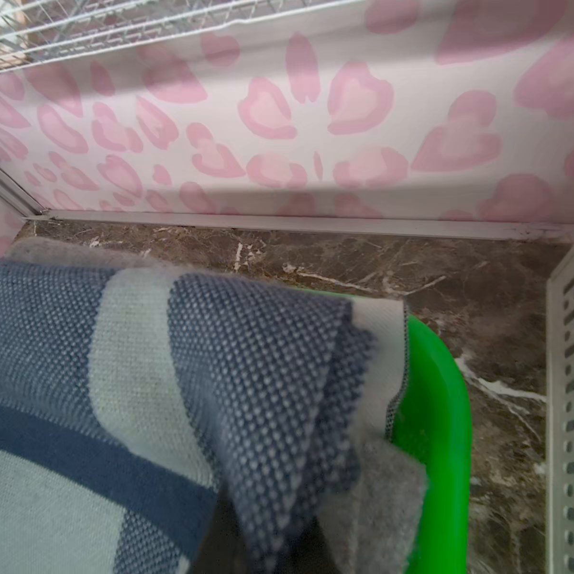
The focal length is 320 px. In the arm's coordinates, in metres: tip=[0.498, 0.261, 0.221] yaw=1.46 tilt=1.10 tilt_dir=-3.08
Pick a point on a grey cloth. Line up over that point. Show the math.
Grey cloth: at (378, 529)
Spot straight below the gripper: (337, 510)
Offset right in the image ~ 0.030 m
Offset up in the image ~ -0.012 m
Image right, in the arm's axes = (cos(yaw), sin(yaw)) = (cos(1.46), sin(1.46)) = (0.111, 0.994)
Image up, in the arm's axes = (-sin(yaw), cos(yaw)) = (-0.994, 0.111)
Move = offset right * image right + offset up * image up = 0.030 * (0.111, 0.994) + (-0.012) * (-0.994, 0.111) = (0.015, 0.028) m
New position = tip + move = (0.498, 0.261) + (0.015, 0.028) = (0.513, 0.289) m
Distance to move = sqrt(0.015**2 + 0.028**2) = 0.032 m
Lined up before the move (within 0.02 m)? 0.032 >= 0.02, so no
